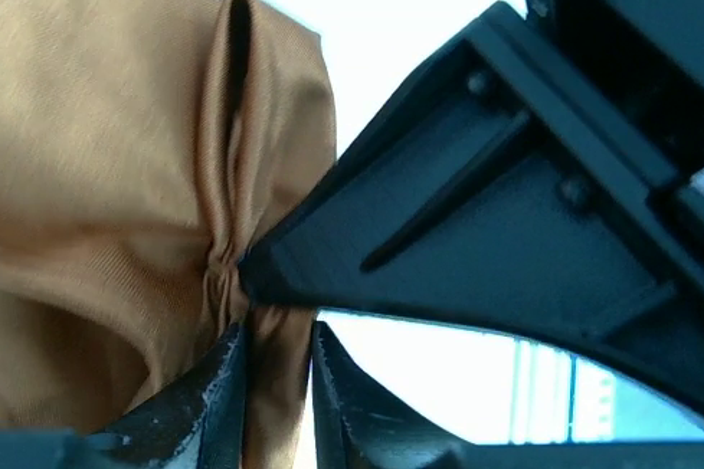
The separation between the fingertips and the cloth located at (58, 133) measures 7.3 centimetres.
